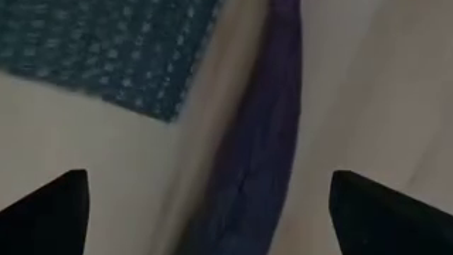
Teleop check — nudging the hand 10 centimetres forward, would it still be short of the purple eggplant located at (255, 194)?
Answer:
No.
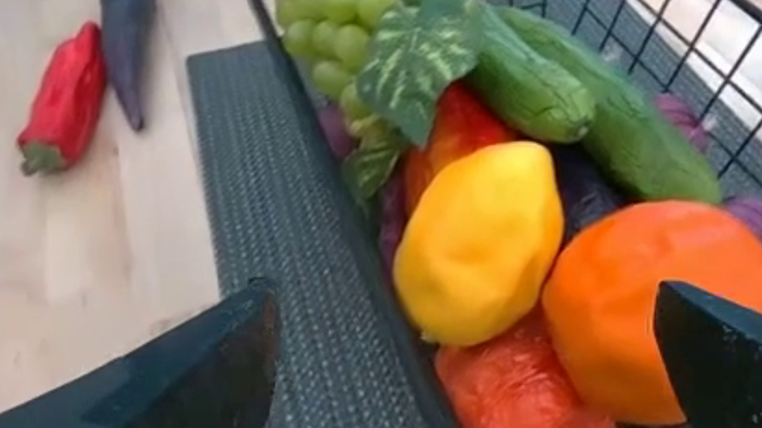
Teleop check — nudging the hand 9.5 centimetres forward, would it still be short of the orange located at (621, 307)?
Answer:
No.
